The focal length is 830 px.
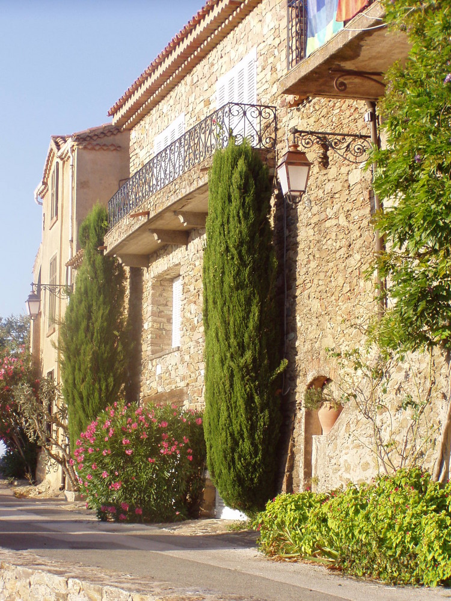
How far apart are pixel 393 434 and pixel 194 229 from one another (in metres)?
7.41

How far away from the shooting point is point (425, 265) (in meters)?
6.70

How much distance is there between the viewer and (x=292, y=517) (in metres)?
8.44

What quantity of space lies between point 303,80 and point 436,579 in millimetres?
5585

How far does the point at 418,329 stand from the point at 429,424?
5.98ft

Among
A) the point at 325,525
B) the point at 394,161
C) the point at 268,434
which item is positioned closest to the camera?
the point at 394,161

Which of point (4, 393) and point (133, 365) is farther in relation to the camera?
point (4, 393)

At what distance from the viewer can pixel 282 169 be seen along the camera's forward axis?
34.4 ft

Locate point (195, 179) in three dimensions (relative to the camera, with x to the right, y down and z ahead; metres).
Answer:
(-0.48, -1.95, 13.39)

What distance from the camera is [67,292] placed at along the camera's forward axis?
18.8m

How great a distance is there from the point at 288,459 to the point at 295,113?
5099 millimetres

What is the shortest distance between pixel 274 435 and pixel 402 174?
5.81 m

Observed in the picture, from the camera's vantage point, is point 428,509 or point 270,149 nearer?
point 428,509

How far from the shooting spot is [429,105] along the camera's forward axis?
21.2 feet

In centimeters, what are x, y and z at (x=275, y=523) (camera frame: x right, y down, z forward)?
(52, 232, 868)

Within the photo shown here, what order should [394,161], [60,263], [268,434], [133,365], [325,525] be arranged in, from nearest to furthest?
[394,161], [325,525], [268,434], [133,365], [60,263]

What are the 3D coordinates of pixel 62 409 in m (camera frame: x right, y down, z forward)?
(-3.76, 2.52, 19.28)

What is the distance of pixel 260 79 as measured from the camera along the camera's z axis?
1368cm

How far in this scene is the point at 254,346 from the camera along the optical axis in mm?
11805

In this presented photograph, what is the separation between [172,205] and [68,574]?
886 cm

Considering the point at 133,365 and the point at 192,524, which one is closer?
the point at 192,524

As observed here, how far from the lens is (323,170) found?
1170cm

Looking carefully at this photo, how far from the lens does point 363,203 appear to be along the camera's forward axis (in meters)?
10.8
